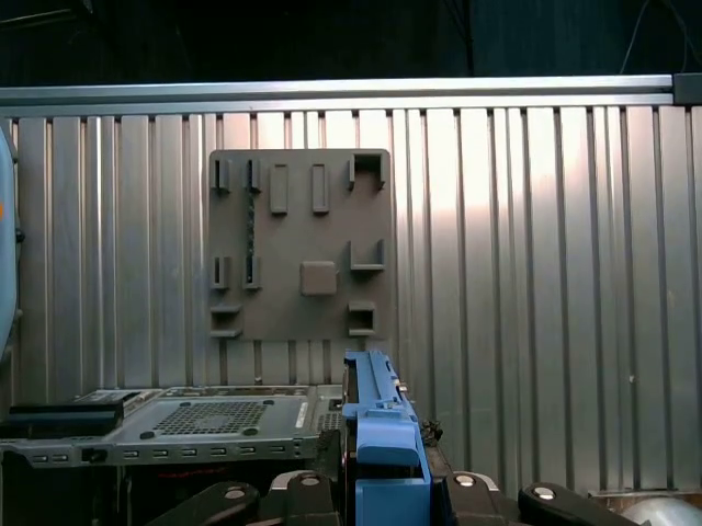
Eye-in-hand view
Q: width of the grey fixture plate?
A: Looks like 21.0 centimeters.
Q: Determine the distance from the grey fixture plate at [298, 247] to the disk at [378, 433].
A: It's about 38.1 centimeters.
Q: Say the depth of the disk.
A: It's roughly 12.3 centimeters from the lens.
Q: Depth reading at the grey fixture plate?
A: I'd say 49.2 centimeters.
